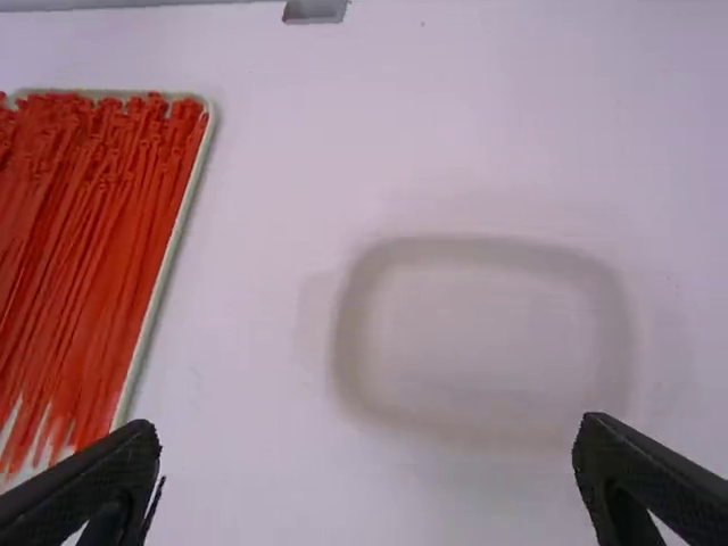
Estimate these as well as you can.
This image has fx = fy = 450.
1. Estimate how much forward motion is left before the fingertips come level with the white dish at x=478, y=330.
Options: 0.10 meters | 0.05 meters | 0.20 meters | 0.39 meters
0.20 meters
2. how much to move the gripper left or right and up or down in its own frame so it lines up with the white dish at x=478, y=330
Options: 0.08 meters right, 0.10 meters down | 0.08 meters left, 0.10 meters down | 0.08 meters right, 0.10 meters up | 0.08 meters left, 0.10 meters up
0.08 meters right, 0.10 meters down
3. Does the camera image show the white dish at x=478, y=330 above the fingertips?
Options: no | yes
yes
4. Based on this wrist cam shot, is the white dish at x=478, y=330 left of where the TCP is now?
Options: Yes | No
No
